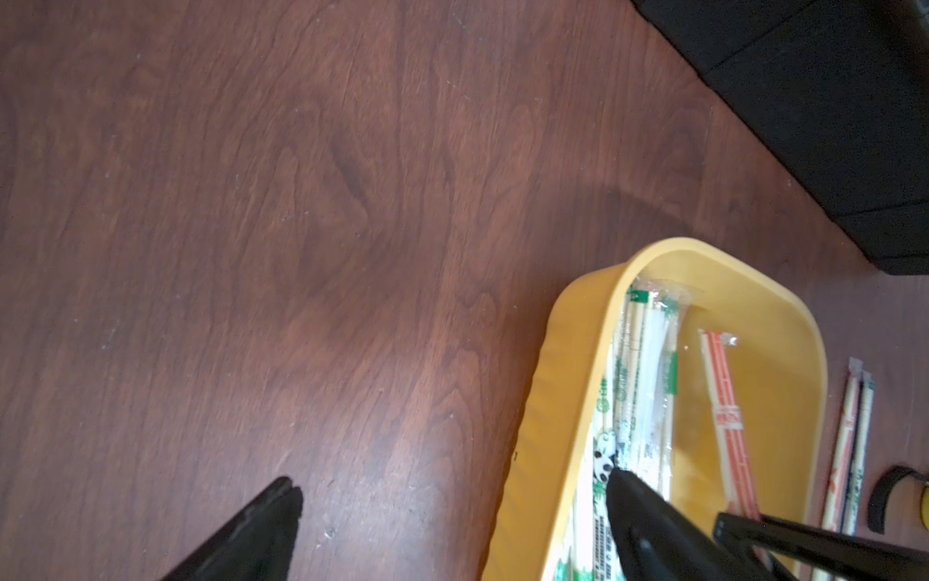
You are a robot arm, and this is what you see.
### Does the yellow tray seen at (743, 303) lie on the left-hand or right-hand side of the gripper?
Right

